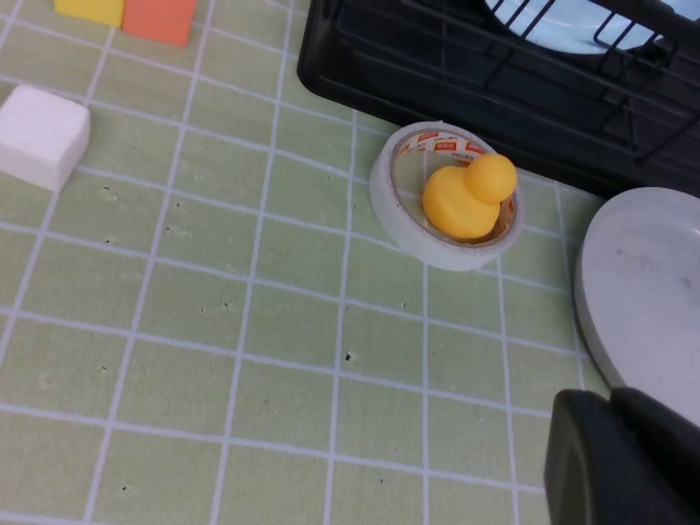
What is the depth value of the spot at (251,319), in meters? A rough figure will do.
0.34 meters

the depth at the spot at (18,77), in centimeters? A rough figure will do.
36 centimeters

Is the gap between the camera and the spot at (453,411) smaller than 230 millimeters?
no

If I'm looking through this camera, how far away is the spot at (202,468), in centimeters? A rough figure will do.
29 centimeters

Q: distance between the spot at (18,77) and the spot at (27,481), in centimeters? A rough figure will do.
22 centimeters

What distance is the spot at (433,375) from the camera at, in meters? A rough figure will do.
0.36 meters

